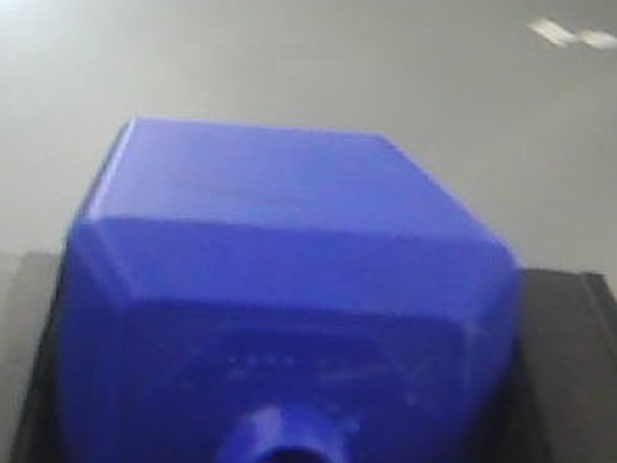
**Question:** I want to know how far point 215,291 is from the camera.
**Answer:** About 9.2cm

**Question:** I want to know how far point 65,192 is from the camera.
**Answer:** About 146.9cm

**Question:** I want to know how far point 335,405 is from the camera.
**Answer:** About 9.5cm

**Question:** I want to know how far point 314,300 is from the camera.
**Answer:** About 9.3cm

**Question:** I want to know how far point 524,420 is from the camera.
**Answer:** About 9.6cm

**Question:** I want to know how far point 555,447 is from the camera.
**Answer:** About 8.9cm

